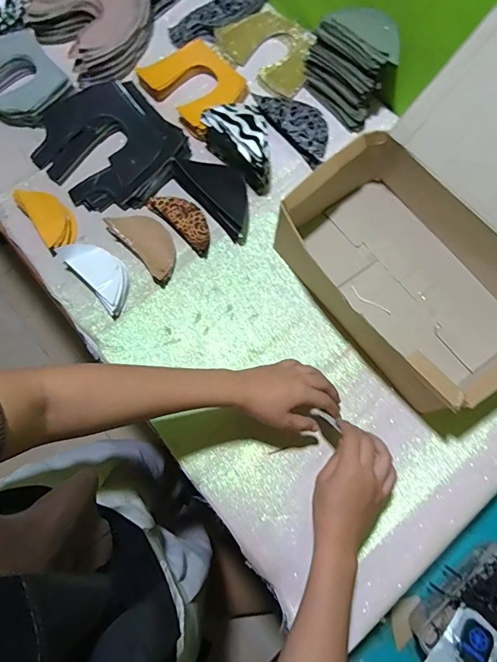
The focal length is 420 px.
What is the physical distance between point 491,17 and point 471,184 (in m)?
0.17

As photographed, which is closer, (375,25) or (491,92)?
(491,92)

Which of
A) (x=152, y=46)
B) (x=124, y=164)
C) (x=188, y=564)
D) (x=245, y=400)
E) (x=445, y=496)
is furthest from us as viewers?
(x=152, y=46)

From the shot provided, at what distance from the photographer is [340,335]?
1.919 feet

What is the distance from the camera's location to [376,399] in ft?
1.84

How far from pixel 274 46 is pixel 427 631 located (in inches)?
36.51

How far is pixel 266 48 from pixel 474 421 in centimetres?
68.1

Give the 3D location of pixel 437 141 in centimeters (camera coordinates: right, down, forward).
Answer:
(23.6, -23.8, 52.4)

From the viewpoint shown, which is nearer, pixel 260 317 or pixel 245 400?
pixel 245 400

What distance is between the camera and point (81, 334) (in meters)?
0.58

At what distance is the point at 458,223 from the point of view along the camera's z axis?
57.1cm

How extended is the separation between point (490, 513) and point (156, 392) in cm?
55.2

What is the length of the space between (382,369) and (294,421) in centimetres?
16.3

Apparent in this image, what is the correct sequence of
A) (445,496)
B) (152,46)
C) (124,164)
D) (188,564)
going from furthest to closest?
(152,46), (124,164), (188,564), (445,496)

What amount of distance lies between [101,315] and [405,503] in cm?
47.0

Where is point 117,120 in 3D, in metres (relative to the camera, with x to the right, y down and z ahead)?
(-0.204, -0.327, 0.648)

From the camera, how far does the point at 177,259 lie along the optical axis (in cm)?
60.8

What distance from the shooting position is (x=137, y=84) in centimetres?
66.4

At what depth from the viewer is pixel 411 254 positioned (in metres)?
0.62

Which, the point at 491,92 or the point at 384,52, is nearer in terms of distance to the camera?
the point at 491,92

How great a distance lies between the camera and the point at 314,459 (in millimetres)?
533

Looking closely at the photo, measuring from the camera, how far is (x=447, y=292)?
60.1cm

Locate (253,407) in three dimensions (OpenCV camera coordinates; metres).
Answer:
(0.005, 0.083, 0.455)
